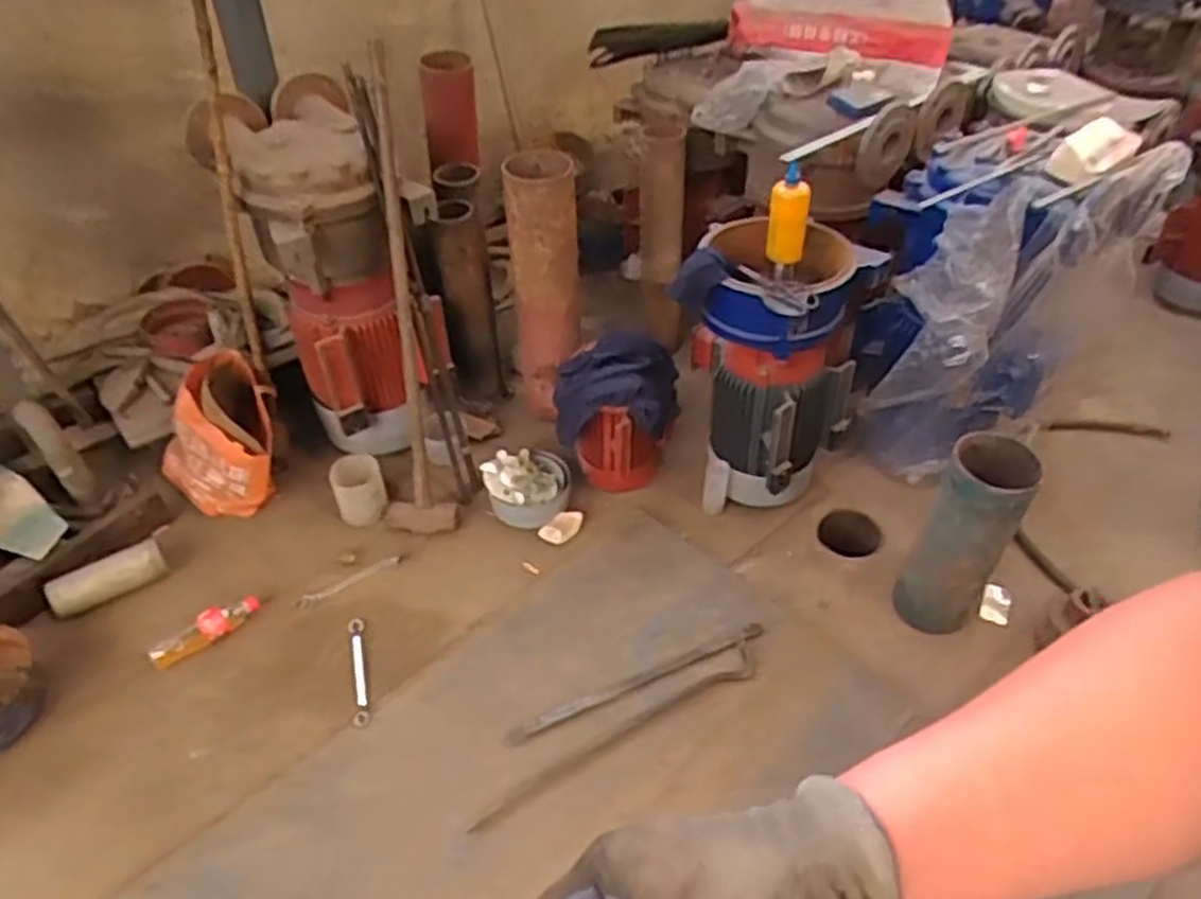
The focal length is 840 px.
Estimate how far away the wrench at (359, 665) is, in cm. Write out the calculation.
Edges: (357, 618), (361, 726)
Actual span across the view: about 21.9 cm
Span in the image = sqrt((361 - 357)^2 + (726 - 618)^2) = 108 px
Depth = focal length * actual span / span in the image = 840 * 21.9 / 108 = 170.3 cm
